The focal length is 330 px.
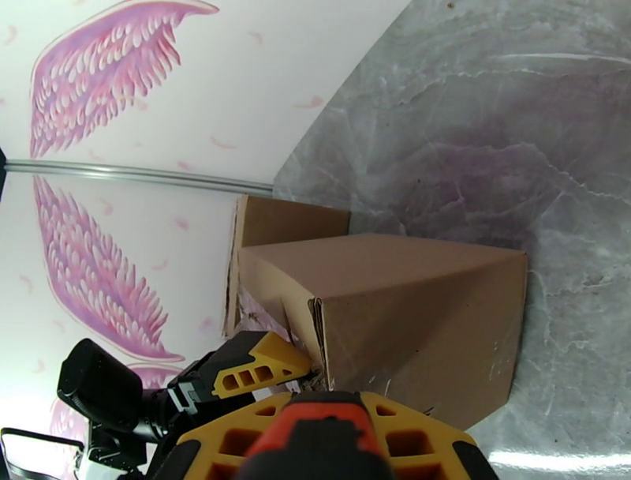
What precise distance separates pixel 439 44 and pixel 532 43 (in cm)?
14.5

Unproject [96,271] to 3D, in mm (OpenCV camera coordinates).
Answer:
(-630, 88, 755)

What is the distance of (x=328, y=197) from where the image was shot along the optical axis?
59.5 cm

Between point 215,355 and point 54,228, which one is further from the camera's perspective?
point 54,228

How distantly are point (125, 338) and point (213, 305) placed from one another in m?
0.274

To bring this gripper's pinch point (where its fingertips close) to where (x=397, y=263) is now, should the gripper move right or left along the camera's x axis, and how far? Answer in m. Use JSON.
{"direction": "right", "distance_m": 0.046}

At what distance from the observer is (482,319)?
188 mm

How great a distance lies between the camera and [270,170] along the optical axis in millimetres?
908

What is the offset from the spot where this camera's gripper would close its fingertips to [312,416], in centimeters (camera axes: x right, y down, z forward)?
(-0.5, -0.5, -1.6)

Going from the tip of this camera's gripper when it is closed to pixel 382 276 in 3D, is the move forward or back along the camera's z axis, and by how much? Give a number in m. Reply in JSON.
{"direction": "forward", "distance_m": 0.094}

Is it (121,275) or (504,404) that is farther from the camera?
(121,275)

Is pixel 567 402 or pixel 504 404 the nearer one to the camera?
pixel 567 402

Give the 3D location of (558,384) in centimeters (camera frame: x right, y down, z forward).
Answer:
(17.5, 10.8, 18.0)

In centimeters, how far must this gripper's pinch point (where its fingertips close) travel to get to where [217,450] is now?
4.1

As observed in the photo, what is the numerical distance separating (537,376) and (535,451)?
0.216ft

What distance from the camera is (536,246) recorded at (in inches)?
8.71

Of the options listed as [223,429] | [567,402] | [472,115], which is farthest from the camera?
[472,115]

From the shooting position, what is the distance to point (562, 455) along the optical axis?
5.99 inches

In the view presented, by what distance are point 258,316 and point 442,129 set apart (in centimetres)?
27.2

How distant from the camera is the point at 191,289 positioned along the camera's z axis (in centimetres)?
85.3

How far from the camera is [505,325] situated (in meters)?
0.199

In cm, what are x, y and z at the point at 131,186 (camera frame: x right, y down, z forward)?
(-56.6, -15.7, 84.9)

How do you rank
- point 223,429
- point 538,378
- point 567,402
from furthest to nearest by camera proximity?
point 538,378, point 567,402, point 223,429

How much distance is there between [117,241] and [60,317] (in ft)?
0.965

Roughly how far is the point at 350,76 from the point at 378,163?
0.736ft

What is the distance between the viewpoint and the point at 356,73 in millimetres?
537

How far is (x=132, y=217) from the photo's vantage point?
833mm
